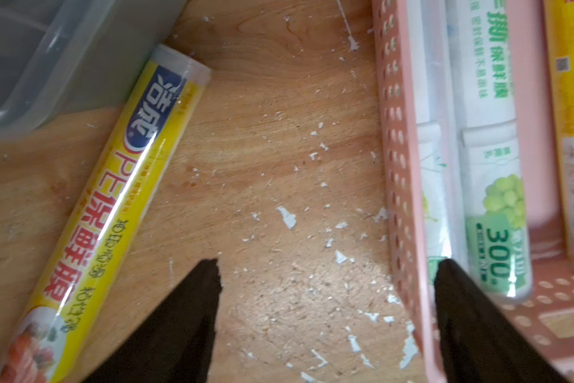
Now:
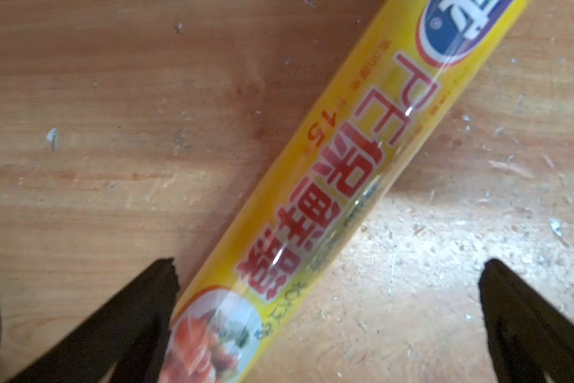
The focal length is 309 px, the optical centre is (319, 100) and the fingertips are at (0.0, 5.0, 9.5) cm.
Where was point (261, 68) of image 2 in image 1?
[66, 170]
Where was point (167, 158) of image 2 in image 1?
[3, 245]
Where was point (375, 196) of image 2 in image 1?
[126, 225]
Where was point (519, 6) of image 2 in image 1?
[175, 117]
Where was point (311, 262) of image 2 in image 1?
[89, 272]
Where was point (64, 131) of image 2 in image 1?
out of view
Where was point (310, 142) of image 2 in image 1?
[81, 206]
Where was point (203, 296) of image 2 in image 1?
[24, 320]
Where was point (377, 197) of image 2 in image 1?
[131, 226]
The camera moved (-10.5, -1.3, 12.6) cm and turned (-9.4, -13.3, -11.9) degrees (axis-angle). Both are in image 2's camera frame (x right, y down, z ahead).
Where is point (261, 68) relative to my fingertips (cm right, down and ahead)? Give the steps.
Same point in image 1: (66, 170)
Lens distortion: small
With the camera's turn undone = (66, 170) rotated by (9.4, 13.3, 11.9) degrees = (167, 74)
Disparity in x = 167 - 261 = -94 px
Pixels from centre = 167 - 319 = -152 px
Depth = (focal length * move right - pixels from centre * move ahead) / disparity = (309 * (-10.5) - (-152) * 12.6) / (-94) = (-3244.5 - (-1915.2)) / (-94) = -1329.3 / (-94) = 14.1 cm
Right of the camera = (x - centre x) * depth / focal length = (261 - 319) * 14.1 / 309 = -2.6 cm
Down from the camera = (y - centre y) * depth / focal length = (68 - 100) * 14.1 / 309 = -1.5 cm
Offset = (right, down, depth) - fingertips = (-2.6, -1.5, 14.1) - (0.0, 5.0, 9.5) = (-2.6, -6.5, 4.6) cm
Would closing now pinch that exact spot? no
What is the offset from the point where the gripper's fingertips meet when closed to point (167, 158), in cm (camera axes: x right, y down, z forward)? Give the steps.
Same point in image 1: (3, 245)
Lens distortion: small
With the camera's turn undone = (3, 245) rotated by (9.4, 13.3, 11.9) degrees = (119, 122)
Disparity in x = 119 - 167 = -48 px
Pixels from centre = 119 - 319 = -200 px
Depth = (focal length * move right - pixels from centre * move ahead) / disparity = (309 * (-10.5) - (-200) * 12.6) / (-48) = (-3244.5 - (-2520)) / (-48) = -724.5 / (-48) = 15.1 cm
Right of the camera ~ -7.4 cm
Down from the camera ~ 2.6 cm
Offset = (right, down, depth) - fingertips = (-7.4, 2.6, 15.1) - (0.0, 5.0, 9.5) = (-7.4, -2.4, 5.6) cm
Would closing now pinch that exact spot? no
